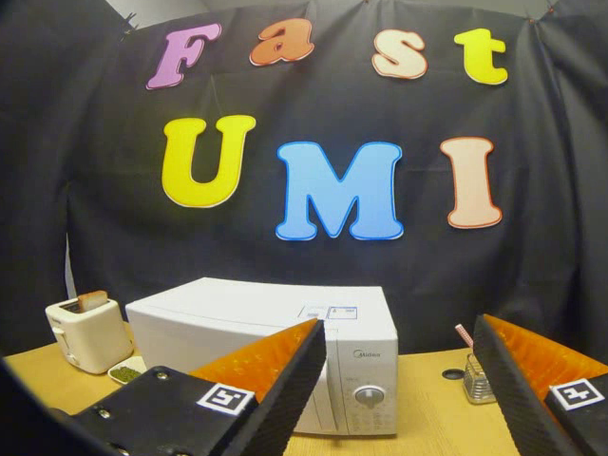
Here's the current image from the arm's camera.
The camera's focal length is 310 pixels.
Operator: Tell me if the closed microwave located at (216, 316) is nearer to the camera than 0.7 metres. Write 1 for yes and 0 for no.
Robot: 1
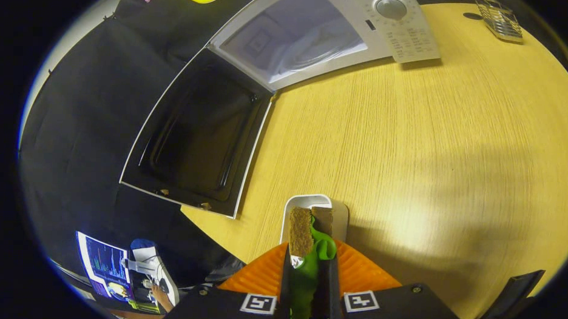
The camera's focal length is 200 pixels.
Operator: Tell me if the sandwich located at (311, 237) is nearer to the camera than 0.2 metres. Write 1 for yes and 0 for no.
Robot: 1
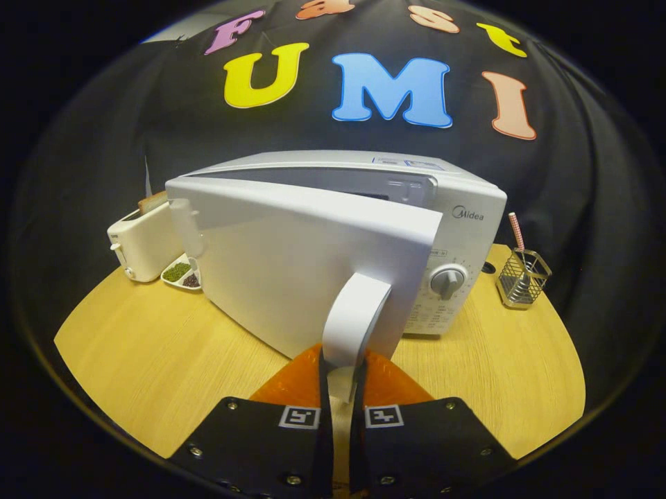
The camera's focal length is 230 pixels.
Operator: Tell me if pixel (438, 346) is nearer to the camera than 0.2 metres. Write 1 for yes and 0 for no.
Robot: 0
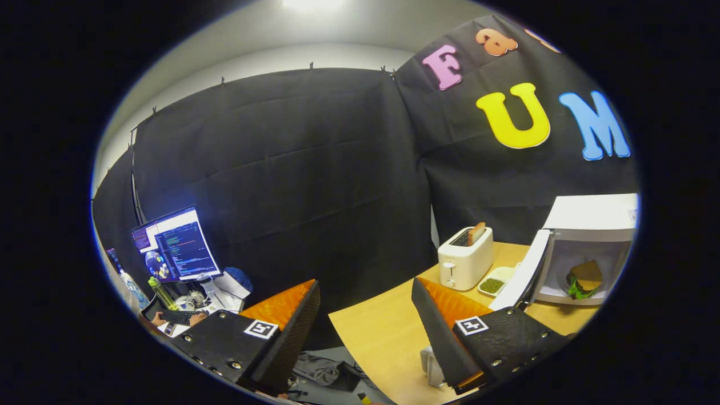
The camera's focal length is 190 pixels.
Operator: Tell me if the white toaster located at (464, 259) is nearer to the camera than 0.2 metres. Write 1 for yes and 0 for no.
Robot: 0
